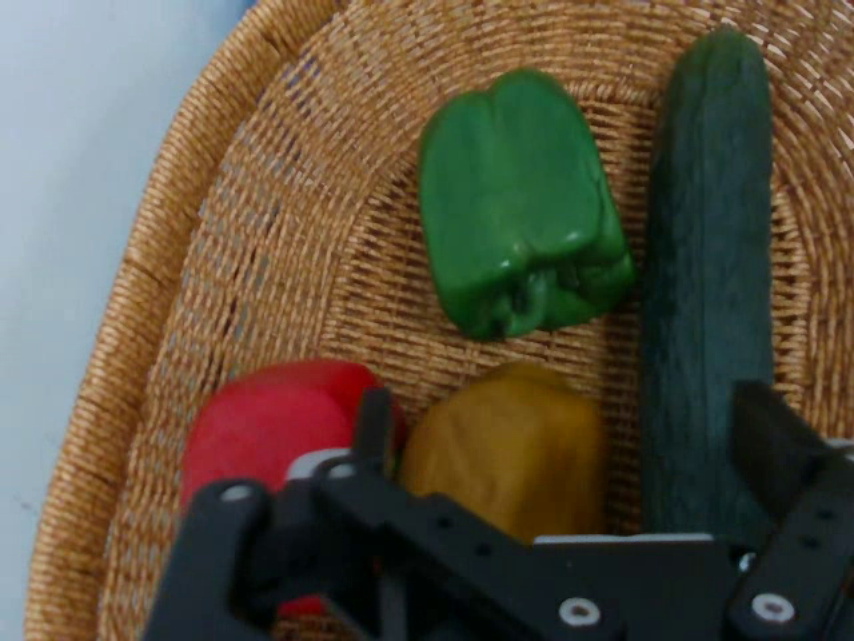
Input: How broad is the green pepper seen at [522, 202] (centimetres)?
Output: 5.9 cm wide.
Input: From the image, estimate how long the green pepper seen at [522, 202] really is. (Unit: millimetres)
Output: 86 mm or so.
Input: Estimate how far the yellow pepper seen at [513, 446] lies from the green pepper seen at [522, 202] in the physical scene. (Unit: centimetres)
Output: Close to 7.5 cm.
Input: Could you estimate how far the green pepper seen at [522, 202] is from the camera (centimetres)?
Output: Around 24.8 cm.
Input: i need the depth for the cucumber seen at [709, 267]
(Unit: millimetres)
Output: The cucumber seen at [709, 267] sits about 245 mm away.
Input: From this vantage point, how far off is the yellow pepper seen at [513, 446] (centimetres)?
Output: The yellow pepper seen at [513, 446] sits about 23.1 cm away.
